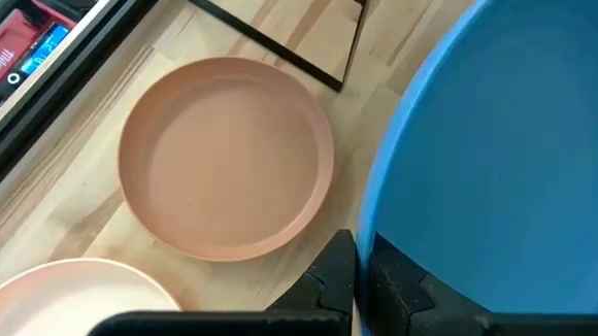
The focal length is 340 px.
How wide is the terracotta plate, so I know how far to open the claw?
Around 187 millimeters

